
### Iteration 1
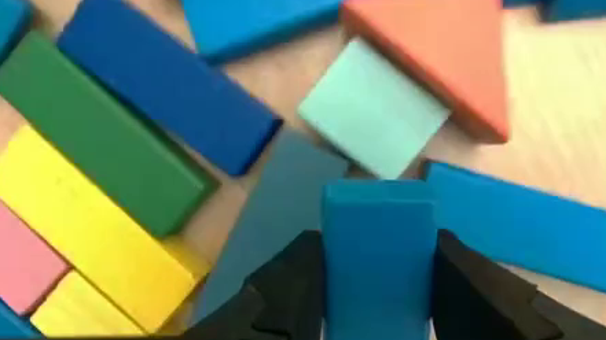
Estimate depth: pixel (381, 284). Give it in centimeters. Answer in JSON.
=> {"estimate_cm": 9.5}
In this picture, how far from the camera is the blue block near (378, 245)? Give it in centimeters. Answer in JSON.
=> {"estimate_cm": 9.3}

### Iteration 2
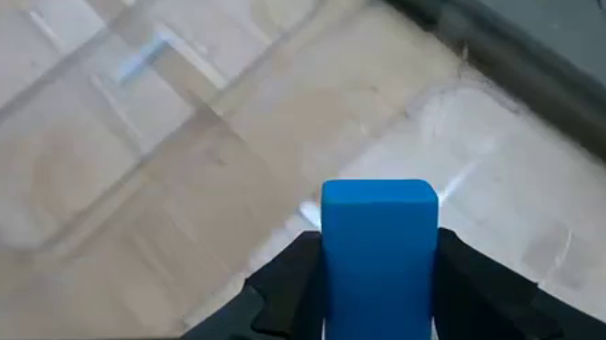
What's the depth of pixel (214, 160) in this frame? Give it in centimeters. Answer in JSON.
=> {"estimate_cm": 23.7}

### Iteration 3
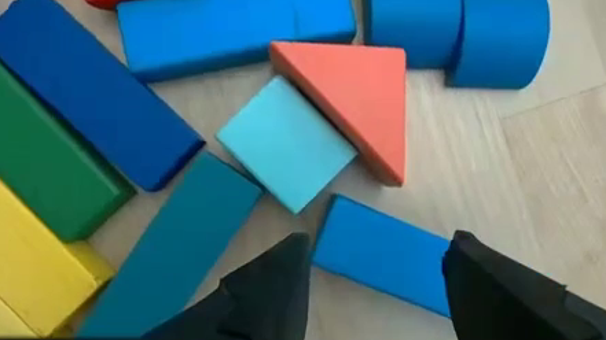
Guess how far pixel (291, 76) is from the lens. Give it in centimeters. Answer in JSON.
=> {"estimate_cm": 14.2}
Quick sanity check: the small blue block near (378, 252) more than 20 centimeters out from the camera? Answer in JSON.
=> {"estimate": false}
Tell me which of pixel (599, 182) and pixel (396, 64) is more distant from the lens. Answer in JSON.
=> {"estimate": "pixel (599, 182)"}

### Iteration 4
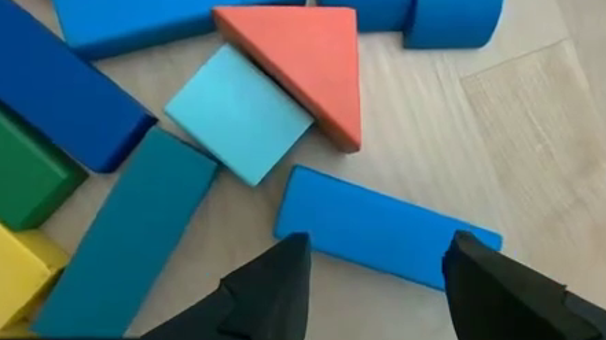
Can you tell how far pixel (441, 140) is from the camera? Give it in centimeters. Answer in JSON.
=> {"estimate_cm": 16.0}
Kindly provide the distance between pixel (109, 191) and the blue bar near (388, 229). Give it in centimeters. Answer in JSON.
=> {"estimate_cm": 9.5}
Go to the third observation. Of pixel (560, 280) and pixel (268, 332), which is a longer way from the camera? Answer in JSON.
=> {"estimate": "pixel (560, 280)"}
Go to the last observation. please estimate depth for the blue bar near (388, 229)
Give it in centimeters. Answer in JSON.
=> {"estimate_cm": 14.4}
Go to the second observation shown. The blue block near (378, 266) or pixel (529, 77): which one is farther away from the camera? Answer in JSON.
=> {"estimate": "pixel (529, 77)"}
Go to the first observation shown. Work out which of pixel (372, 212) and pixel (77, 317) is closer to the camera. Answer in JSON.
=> {"estimate": "pixel (372, 212)"}
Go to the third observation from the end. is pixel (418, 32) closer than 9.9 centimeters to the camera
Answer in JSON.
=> {"estimate": false}
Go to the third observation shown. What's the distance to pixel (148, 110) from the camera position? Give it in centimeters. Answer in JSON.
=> {"estimate_cm": 15.0}
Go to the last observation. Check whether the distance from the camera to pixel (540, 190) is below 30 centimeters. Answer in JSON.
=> {"estimate": true}
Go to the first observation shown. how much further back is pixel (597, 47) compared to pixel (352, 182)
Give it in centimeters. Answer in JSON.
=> {"estimate_cm": 3.7}
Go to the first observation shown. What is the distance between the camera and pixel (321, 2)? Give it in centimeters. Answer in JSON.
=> {"estimate_cm": 13.4}
